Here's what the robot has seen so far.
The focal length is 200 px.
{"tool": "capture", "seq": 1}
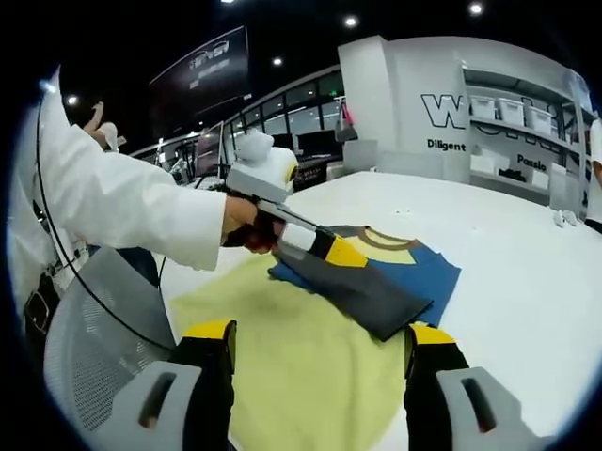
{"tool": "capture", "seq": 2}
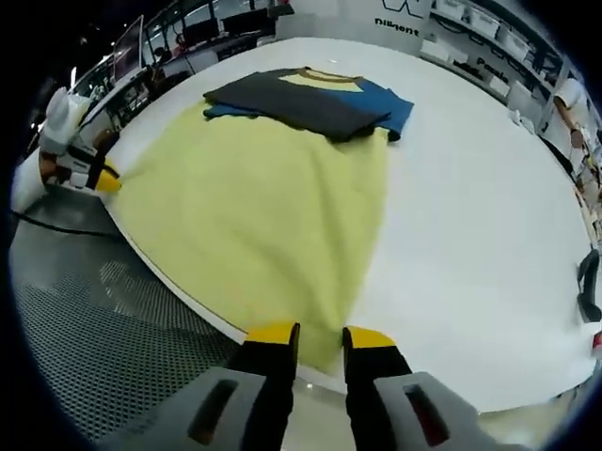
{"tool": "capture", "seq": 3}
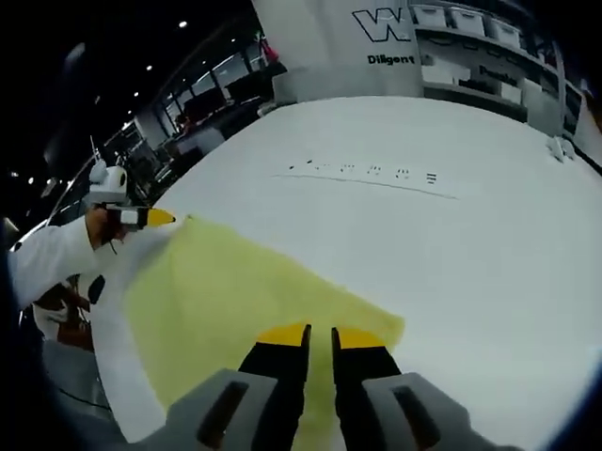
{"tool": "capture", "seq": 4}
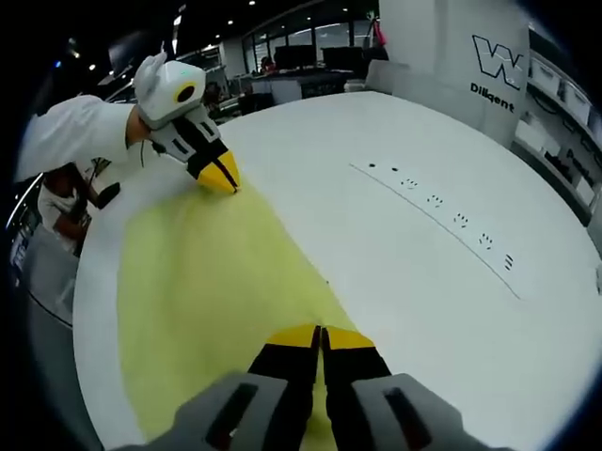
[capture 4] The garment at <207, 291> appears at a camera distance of 0.152 meters.
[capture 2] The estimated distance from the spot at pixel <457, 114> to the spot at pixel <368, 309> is 0.414 meters.
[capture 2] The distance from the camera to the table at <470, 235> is 0.144 meters.
